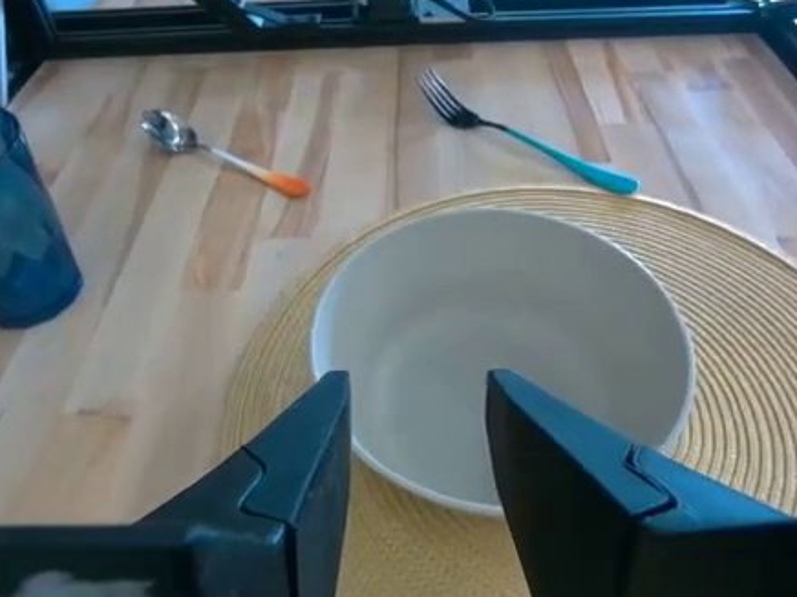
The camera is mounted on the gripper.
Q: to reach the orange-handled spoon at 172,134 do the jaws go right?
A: No
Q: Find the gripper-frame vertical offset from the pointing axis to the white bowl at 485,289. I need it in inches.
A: Go 2.3 in down.
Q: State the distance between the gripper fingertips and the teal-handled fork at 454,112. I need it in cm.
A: The teal-handled fork at 454,112 is 43.3 cm away.
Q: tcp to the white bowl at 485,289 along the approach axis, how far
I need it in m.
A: Around 0.227 m forward.
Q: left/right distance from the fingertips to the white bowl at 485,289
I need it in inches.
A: 2.1 in to the right, more or less.
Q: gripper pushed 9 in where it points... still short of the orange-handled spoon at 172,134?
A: Yes
